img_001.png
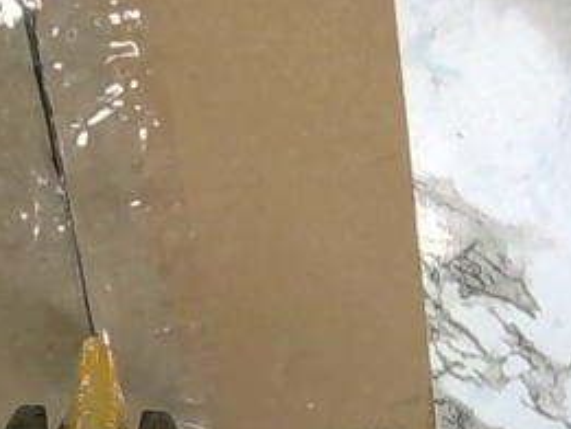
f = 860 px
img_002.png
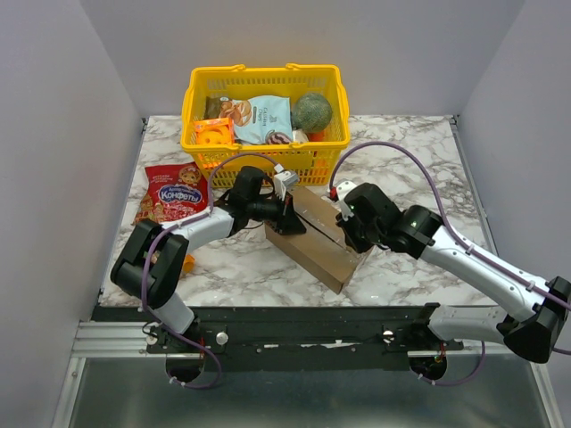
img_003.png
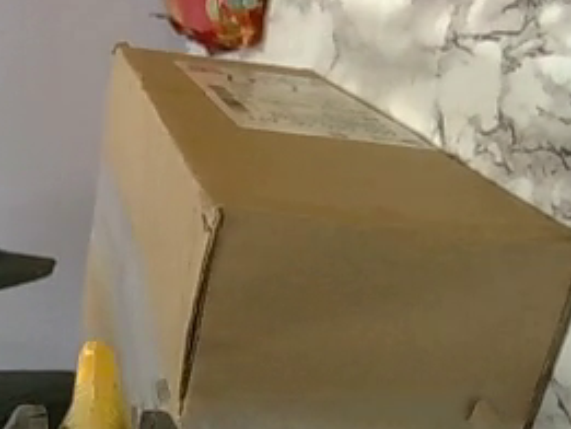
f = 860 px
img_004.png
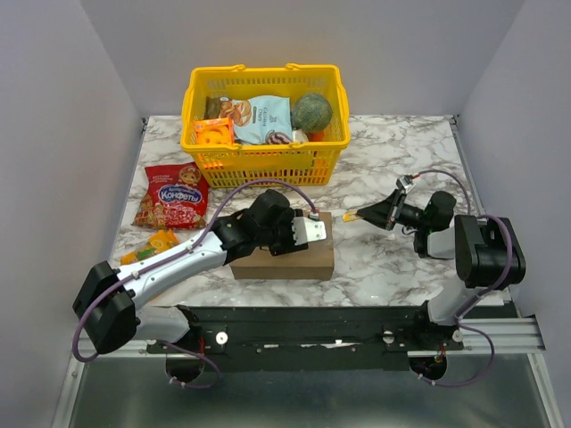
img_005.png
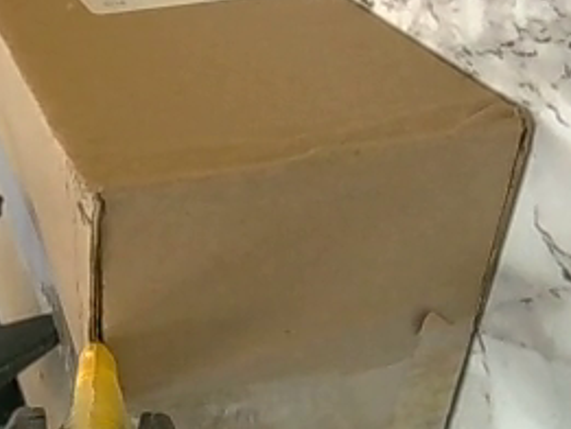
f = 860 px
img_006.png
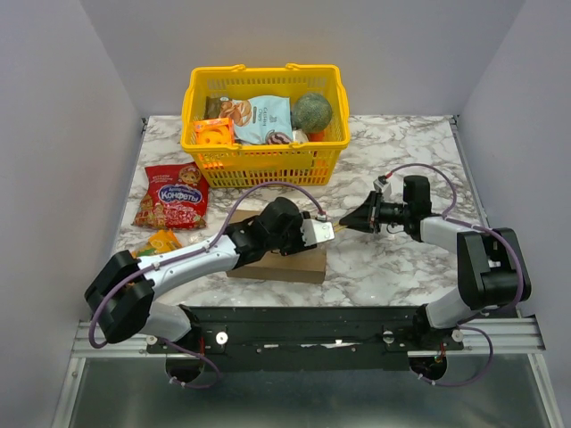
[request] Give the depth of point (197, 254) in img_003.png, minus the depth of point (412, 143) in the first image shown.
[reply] -10.3 cm
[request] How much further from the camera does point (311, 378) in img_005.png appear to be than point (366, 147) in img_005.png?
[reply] 3.0 cm
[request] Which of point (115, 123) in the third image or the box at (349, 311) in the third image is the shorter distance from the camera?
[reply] the box at (349, 311) in the third image
